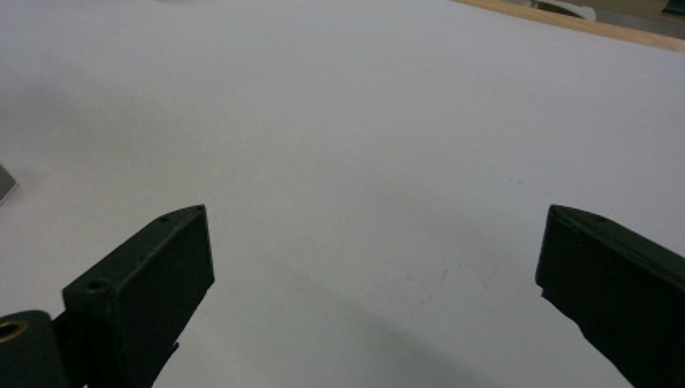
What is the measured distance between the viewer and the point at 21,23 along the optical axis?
0.334m

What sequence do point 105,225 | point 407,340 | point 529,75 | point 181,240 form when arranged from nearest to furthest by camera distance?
point 181,240 → point 407,340 → point 105,225 → point 529,75

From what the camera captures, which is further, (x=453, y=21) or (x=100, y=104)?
(x=453, y=21)

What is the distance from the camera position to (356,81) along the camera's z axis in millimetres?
269

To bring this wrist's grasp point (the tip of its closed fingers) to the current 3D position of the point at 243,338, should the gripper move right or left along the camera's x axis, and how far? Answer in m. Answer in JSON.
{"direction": "left", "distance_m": 0.048}

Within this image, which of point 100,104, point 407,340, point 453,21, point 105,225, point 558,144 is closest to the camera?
point 407,340

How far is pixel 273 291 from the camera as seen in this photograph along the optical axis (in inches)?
6.05

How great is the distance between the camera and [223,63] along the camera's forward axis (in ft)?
0.936

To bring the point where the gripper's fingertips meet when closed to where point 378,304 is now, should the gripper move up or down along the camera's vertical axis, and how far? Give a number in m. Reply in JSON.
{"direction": "down", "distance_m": 0.041}

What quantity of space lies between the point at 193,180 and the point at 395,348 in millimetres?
139

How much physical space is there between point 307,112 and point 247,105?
43 mm

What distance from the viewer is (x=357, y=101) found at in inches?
9.92

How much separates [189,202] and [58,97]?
158 mm

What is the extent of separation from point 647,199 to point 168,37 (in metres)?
0.377

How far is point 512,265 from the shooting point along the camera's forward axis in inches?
6.41

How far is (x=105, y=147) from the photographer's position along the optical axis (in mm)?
216

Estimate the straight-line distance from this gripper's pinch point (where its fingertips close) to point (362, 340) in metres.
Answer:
0.059

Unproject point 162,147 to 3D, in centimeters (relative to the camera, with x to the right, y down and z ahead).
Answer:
(-11.1, -2.8, 21.7)

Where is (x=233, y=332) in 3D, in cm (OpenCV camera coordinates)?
(-4.4, 5.6, 14.1)

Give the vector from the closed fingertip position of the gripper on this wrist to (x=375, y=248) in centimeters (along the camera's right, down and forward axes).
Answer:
(0.7, 2.0, 5.7)

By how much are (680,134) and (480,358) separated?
0.217m

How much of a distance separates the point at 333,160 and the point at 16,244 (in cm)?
16.3

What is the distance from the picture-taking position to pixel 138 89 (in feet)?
0.854

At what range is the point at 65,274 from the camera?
15.8 cm

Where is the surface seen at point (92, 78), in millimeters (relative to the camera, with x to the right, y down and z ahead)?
(-193, -89, 270)

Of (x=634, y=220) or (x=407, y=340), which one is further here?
(x=634, y=220)
